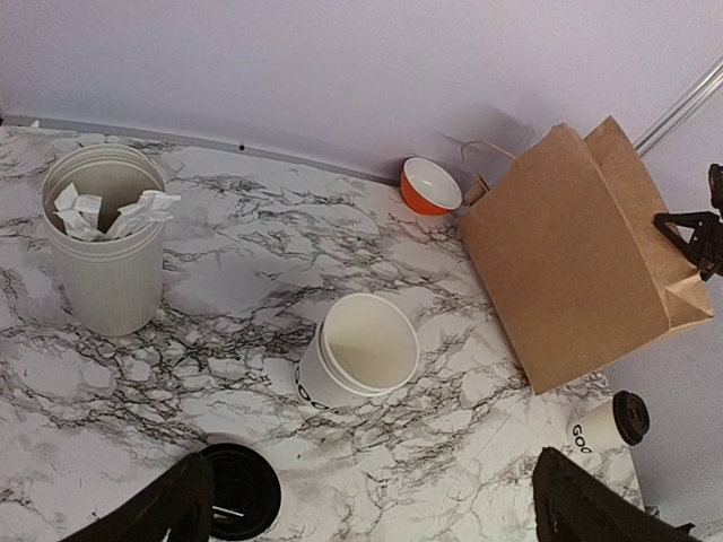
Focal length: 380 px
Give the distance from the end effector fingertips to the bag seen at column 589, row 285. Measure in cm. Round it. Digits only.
42
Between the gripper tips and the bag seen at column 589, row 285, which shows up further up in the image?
the bag seen at column 589, row 285
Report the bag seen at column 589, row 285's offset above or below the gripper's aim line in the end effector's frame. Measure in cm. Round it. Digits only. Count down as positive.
9
